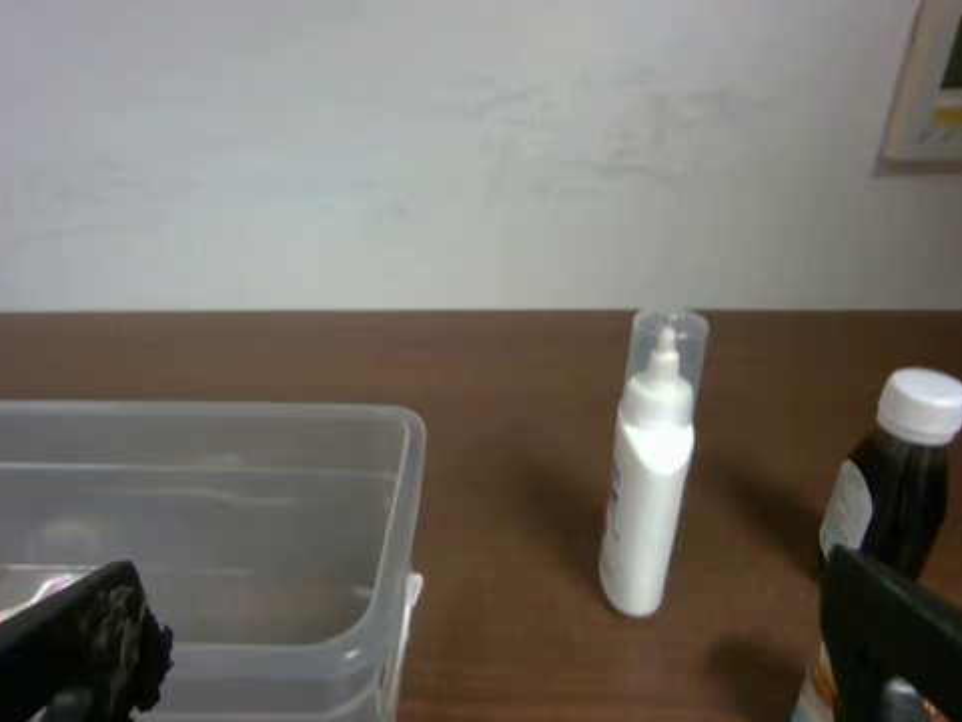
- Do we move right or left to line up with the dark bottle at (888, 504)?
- Right
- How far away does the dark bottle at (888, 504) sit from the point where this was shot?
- Roughly 28.2 centimeters
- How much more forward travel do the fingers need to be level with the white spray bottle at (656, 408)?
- Roughly 15.7 centimeters
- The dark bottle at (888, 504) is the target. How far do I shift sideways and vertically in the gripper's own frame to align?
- Right 18.8 centimeters, down 10.4 centimeters
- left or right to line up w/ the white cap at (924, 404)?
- Right
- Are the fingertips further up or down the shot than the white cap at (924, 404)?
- Down
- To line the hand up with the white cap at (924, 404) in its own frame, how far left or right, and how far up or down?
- Right 19.0 centimeters, down 5.5 centimeters
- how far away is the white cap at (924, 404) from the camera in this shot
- Roughly 26.3 centimeters
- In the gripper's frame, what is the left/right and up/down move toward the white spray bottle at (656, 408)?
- Right 7.8 centimeters, down 5.4 centimeters
